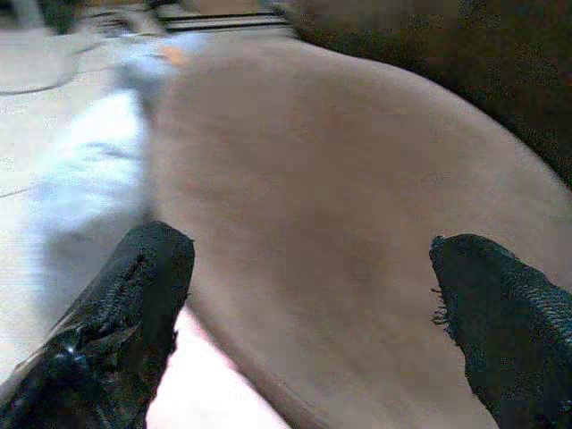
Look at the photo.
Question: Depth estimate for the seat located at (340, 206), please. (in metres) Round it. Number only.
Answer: 0.32

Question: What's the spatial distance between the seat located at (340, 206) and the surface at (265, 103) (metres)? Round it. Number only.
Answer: 0.18

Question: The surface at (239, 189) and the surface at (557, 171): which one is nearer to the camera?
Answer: surface at (239, 189)

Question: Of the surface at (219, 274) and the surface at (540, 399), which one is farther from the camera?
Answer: surface at (219, 274)

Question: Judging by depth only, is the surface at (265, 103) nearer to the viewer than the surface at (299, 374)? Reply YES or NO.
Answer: NO

